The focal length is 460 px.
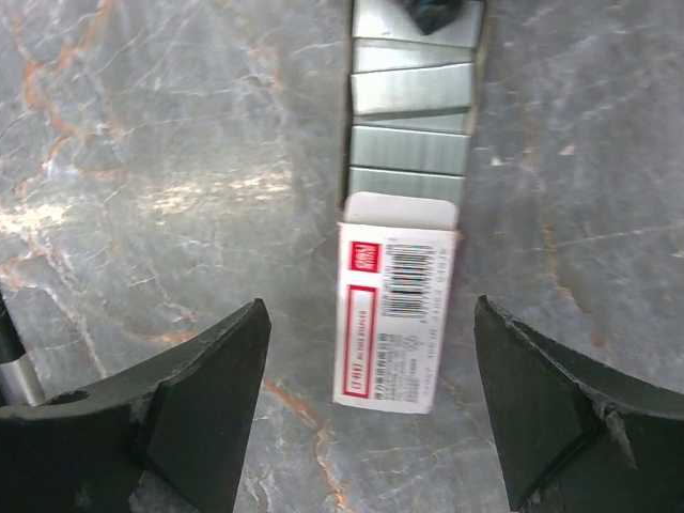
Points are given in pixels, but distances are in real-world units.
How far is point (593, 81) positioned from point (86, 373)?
0.221 meters

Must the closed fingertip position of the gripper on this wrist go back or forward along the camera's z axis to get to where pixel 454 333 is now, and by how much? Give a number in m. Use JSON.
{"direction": "forward", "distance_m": 0.026}

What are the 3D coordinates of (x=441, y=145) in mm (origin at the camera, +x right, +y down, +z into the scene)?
(34, -37, 152)

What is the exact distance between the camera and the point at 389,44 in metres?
0.141

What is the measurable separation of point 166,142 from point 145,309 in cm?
6.6

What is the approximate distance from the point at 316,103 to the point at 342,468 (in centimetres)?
15.2

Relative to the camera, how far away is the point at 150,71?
156 mm

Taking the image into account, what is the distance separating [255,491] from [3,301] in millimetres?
131

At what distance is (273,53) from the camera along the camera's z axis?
0.150m

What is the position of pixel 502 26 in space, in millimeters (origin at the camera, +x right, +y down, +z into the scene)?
(50, -72, 140)

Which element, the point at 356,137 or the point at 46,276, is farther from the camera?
the point at 46,276

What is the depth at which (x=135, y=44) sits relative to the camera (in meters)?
0.154

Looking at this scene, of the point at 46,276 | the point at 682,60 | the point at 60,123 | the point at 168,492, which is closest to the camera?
the point at 168,492

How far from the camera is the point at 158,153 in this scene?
16.5cm

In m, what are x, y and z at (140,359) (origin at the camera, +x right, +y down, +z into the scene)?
(-0.082, 0.042, 0.194)

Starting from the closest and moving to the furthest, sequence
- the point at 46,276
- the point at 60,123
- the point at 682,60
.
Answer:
the point at 682,60
the point at 60,123
the point at 46,276

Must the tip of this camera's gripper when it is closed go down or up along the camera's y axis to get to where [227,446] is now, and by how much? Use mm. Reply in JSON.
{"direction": "down", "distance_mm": 27}

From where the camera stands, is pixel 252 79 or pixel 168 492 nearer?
pixel 168 492

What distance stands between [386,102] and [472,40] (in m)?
0.032

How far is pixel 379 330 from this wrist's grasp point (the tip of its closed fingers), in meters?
0.014

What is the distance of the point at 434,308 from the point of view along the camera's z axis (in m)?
0.155

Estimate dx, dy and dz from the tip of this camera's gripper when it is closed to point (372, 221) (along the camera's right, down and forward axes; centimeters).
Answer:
(0.1, -2.9, 1.0)

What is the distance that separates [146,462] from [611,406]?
0.228 feet

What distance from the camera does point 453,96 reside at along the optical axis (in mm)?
145

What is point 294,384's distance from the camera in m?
0.190

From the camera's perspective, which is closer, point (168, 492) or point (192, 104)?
point (168, 492)

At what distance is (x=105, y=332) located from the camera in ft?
0.628
